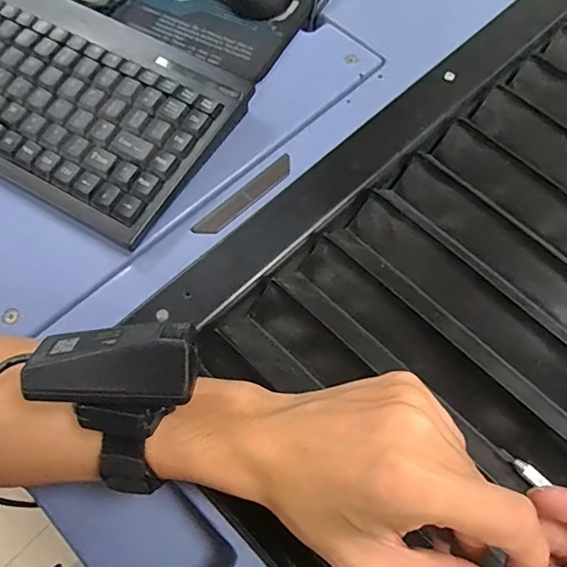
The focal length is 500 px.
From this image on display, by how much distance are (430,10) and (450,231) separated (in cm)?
20.2

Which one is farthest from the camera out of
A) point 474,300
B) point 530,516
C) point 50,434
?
point 474,300

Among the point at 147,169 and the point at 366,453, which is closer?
the point at 366,453

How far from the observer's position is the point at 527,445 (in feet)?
0.937

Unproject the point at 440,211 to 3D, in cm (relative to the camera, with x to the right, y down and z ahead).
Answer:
(11.0, -4.8, 35.1)

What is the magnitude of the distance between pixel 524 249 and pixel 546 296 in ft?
0.118

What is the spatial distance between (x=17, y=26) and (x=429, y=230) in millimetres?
340

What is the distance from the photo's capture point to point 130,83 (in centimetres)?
36.4

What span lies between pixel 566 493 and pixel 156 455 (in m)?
0.174

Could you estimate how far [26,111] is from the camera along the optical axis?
362 mm

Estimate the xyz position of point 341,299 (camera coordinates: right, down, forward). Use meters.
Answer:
(0.040, 0.012, 0.336)

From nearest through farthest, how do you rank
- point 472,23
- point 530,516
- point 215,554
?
point 530,516 < point 215,554 < point 472,23

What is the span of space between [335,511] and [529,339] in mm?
193

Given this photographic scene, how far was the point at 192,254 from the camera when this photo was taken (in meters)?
0.332

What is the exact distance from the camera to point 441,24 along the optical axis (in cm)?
41.6

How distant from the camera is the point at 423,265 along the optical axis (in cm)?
34.0

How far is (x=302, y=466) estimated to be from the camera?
20.3 centimetres

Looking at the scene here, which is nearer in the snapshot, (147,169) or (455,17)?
(147,169)

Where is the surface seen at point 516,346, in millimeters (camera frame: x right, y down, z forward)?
(150, 42, 316)

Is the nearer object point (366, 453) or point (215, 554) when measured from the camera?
point (366, 453)

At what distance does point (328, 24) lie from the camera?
0.421 meters

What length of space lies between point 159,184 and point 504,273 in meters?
0.235

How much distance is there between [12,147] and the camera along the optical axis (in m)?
0.349
